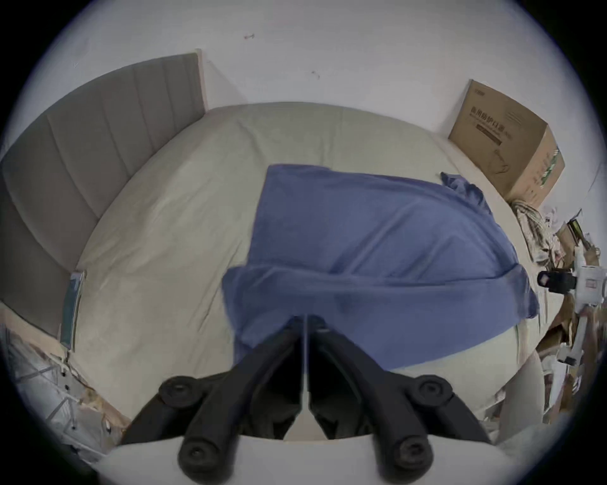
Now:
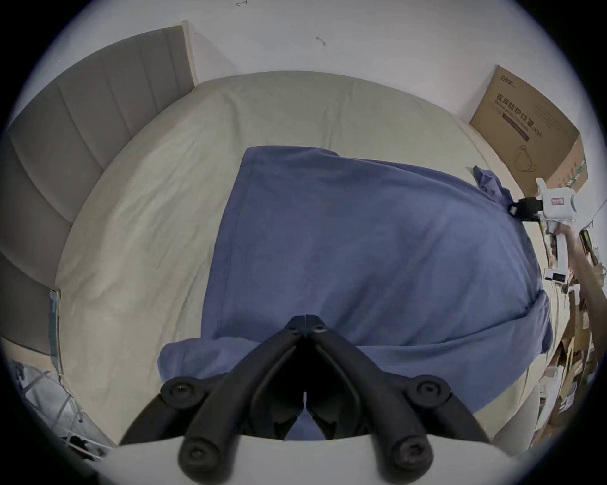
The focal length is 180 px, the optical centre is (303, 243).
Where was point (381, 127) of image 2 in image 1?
[368, 149]
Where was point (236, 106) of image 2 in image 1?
[251, 131]
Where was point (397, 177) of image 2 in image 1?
[379, 184]
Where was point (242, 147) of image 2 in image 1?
[264, 164]
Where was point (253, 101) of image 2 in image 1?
[265, 128]
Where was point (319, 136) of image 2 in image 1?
[320, 157]
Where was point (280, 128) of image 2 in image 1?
[291, 151]
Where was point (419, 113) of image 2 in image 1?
[402, 134]
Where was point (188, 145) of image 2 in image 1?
[217, 160]
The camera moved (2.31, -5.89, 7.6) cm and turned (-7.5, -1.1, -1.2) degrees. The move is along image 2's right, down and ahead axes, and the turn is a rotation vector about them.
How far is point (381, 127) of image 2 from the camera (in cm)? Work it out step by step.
Same point in image 1: (368, 149)
Lens distortion: too large to triangulate
Depth by eye ≈ 30.0 cm
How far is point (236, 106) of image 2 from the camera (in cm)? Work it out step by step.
Same point in image 1: (251, 131)
Lens distortion: too large to triangulate
Depth by eye ≈ 32.2 cm
